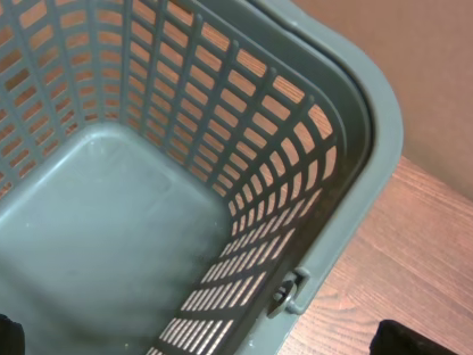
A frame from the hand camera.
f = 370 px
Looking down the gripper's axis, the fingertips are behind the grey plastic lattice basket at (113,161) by 371 mm.
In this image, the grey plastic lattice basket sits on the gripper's left.
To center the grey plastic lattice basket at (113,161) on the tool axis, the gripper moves 101 mm left and 82 mm down.
